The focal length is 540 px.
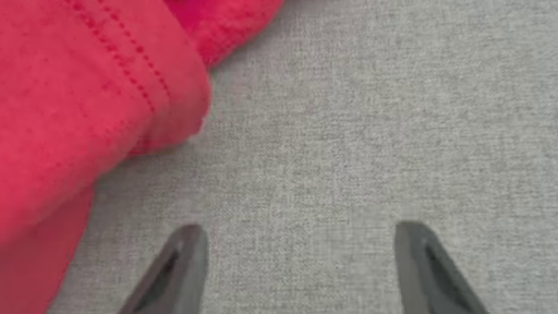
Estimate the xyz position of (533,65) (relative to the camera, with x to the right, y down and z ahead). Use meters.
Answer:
(0.087, -0.031, 0.186)

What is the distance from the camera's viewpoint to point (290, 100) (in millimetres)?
187

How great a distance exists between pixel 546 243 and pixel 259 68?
0.362 ft

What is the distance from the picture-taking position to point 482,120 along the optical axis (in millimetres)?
175

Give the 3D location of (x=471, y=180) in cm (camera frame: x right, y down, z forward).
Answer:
(5.9, 0.7, 16.4)

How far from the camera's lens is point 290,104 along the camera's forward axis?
187 mm

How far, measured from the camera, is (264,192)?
16.8 cm

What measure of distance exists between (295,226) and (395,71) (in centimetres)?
6.8

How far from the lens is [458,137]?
17.2 cm

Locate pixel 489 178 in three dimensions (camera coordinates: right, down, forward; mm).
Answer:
(64, 7, 164)

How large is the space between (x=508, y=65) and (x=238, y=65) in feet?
0.309

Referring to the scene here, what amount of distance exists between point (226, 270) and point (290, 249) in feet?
0.065

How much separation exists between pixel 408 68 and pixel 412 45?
0.011 m

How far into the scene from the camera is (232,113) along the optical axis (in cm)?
18.7

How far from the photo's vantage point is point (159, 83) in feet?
0.423

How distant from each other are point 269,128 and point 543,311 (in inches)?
3.87

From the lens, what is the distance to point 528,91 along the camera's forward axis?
0.180 m

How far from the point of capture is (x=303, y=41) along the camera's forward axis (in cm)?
20.2
